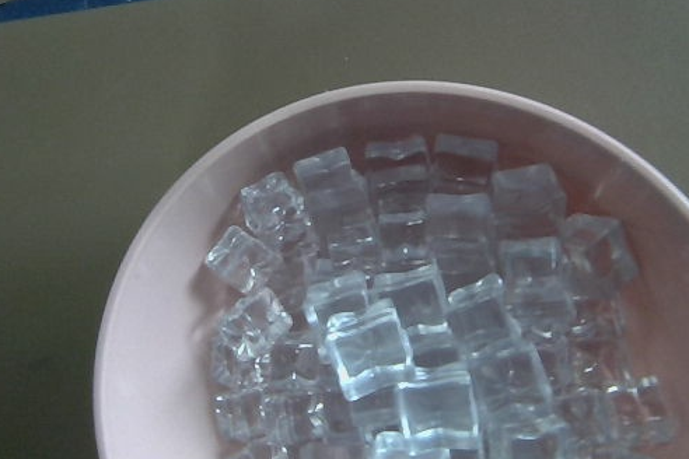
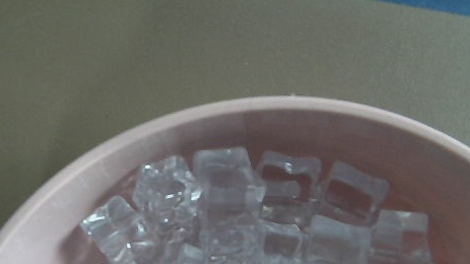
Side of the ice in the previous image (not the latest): left.
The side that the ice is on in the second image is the right.
